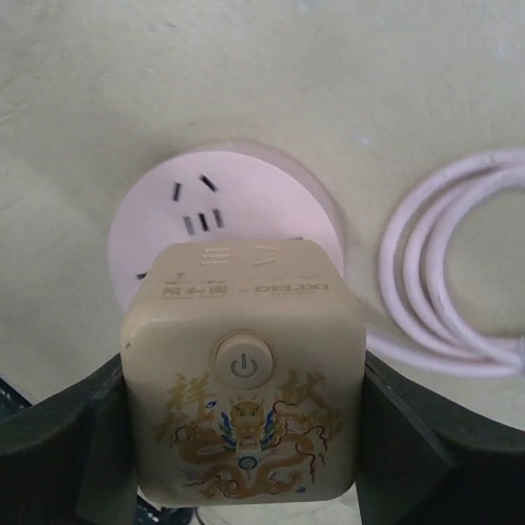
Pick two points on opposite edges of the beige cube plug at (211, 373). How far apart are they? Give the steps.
Actual span ≈ 5.3 cm
Edge pixels: (124, 377), (363, 367)
Span in pixels = √((363 − 124)² + (377 − 367)²) = 239 px
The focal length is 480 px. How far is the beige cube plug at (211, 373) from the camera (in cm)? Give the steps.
Distance = focal length × actual span ÷ span in pixels = 480 × 5.3 ÷ 239 = 10.6 cm
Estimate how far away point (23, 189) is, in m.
0.23
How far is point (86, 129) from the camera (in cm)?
21.5
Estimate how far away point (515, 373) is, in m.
0.22
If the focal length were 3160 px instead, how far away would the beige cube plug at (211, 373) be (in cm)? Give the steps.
Distance = focal length × actual span ÷ span in pixels = 3160 × 5.3 ÷ 239 = 70.1 cm
